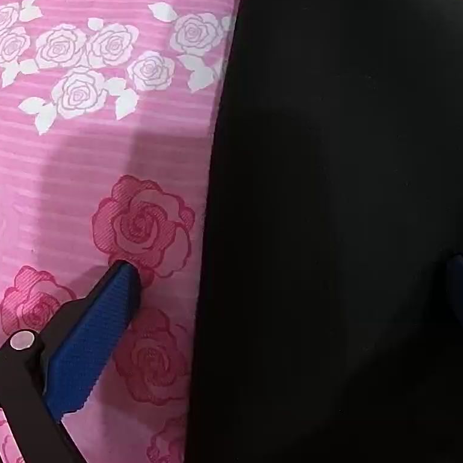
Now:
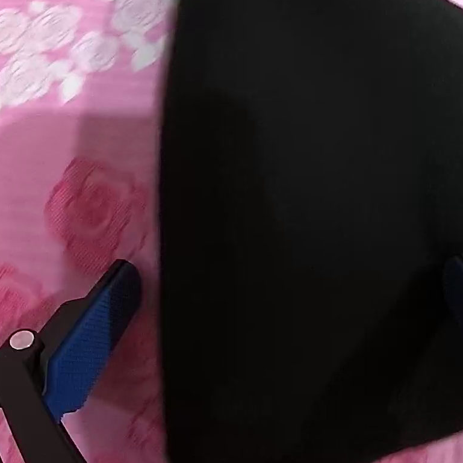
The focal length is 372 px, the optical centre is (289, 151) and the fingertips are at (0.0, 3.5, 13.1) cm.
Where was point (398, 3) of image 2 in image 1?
[457, 33]
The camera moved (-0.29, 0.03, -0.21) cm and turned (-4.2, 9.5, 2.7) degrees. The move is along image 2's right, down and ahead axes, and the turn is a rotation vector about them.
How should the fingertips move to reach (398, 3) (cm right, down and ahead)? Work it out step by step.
Same point in image 1: (457, 33)
Lens distortion: too large to triangulate
Depth by eye ≈ 12.9 cm
Right of the camera ≈ 4.1 cm
Down from the camera ≈ -5.6 cm
From the fingertips = (right, down, depth) - fingertips = (4.1, -5.6, 12.9) - (0.0, 3.5, 13.1) = (4.1, -9.1, -0.2) cm
If I closed now, would that point be between the fingertips? no
